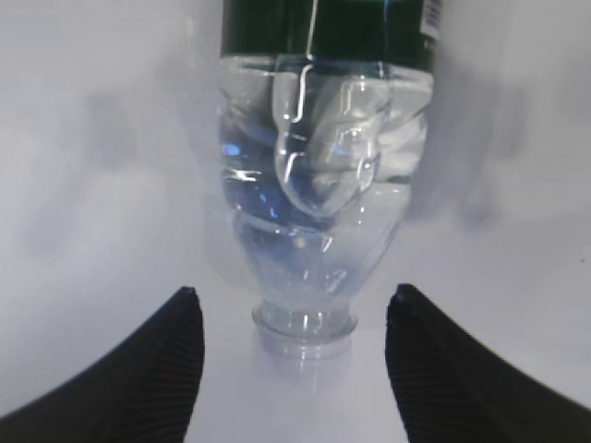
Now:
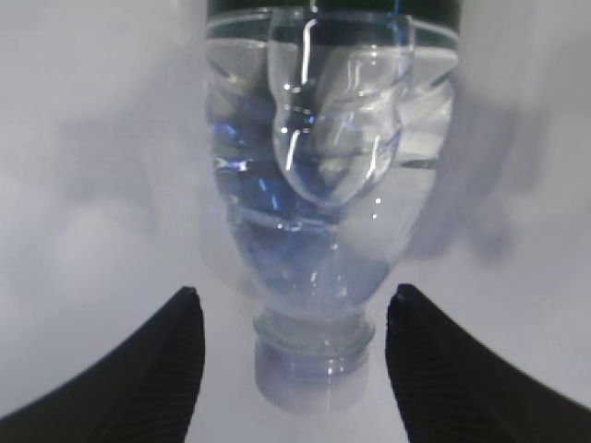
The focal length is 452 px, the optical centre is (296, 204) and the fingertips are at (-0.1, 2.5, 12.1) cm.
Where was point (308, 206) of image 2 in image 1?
[303, 215]
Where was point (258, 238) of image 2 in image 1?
[258, 240]
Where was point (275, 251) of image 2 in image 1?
[273, 252]
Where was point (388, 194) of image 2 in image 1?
[371, 204]
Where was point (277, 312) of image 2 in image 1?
[273, 305]
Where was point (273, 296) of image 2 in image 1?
[270, 291]
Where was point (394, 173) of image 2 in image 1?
[376, 187]
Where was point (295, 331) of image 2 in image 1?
[288, 321]
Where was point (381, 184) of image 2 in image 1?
[365, 195]
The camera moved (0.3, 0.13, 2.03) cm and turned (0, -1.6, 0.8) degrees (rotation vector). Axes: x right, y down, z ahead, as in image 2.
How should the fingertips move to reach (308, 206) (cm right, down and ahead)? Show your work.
Same point in image 1: (303, 215)
Lens distortion: small, but the shift is too small to rely on once the turn is undone
Depth by eye ≈ 10.1 cm
Right of the camera = (x - centre x) × depth / focal length = (308 - 296) × 10.1 / 452 = 0.3 cm
Down from the camera = (y - centre y) × depth / focal length = (206 - 204) × 10.1 / 452 = 0.0 cm
From the fingertips = (right, down, depth) - fingertips = (0.3, 0.0, 10.1) - (-0.1, 2.5, 12.1) = (0.4, -2.5, -2.0) cm
Is that point where the fingertips would close? no
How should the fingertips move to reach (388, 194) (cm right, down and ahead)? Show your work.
Same point in image 1: (371, 204)
Lens distortion: small
With the camera's turn undone = (371, 204) rotated by (0, 1.6, -0.8) degrees = (384, 203)
Disparity in y = 203 - 194 = 9 px, too small to triangulate
Depth by eye ≈ 10.4 cm
Right of the camera = (x - centre x) × depth / focal length = (388 - 296) × 10.4 / 452 = 2.1 cm
Down from the camera = (y - centre y) × depth / focal length = (194 - 204) × 10.4 / 452 = -0.2 cm
From the fingertips = (right, down, depth) - fingertips = (2.1, -0.2, 10.4) - (-0.1, 2.5, 12.1) = (2.2, -2.7, -1.7) cm
Is that point where the fingertips would close? no
